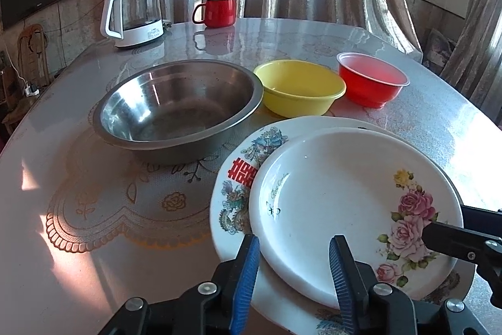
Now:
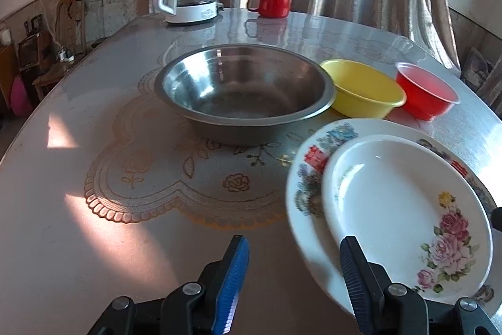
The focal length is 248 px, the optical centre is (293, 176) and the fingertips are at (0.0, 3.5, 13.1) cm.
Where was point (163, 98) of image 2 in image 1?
[100, 134]
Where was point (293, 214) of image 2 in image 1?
[218, 236]
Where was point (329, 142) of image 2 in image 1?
[255, 151]
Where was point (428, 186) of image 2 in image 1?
[372, 174]
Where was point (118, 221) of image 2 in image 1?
[75, 252]
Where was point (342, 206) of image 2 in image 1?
[278, 217]
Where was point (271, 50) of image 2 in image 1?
[203, 63]
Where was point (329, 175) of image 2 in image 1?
[257, 189]
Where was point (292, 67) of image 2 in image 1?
[224, 76]
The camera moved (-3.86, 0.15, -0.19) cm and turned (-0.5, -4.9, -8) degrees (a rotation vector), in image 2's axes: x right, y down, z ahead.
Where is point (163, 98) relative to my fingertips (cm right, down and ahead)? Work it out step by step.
In image 1: (100, 134)
Lens distortion: too large to triangulate
Depth by eye ≈ 17.5 cm
Right of the camera ≈ -10.6 cm
Down from the camera ≈ -6.3 cm
From the fingertips = (right, down, depth) - fingertips = (-10.6, -6.3, 17.5) - (0.0, 3.5, 13.1) = (-10.6, -9.8, 4.4) cm
Would the fingertips close on that exact spot? no
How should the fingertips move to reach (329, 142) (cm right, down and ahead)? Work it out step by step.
In image 1: (255, 151)
Lens distortion: small
With the camera's turn undone = (255, 151) rotated by (0.5, 4.9, 8) degrees = (280, 146)
Disparity in x = 280 - 329 = -49 px
Pixels from centre = 280 - 293 = -13 px
Depth = (focal length × move right - pixels from centre × move ahead) / disparity = (248 × (-3.86) - (-13) × (-0.19)) / (-49) = (-957.28 - 2.47) / (-49) = -959.75 / (-49) = 19.6 cm
Right of the camera = (x - centre x) × depth / focal length = (329 - 293) × 19.6 / 248 = 2.8 cm
Down from the camera = (y - centre y) × depth / focal length = (142 - 176) × 19.6 / 248 = -2.7 cm
From the fingertips = (right, down, depth) - fingertips = (2.8, -2.7, 19.6) - (0.0, 3.5, 13.1) = (2.8, -6.2, 6.5) cm
Would the fingertips close on that exact spot? no
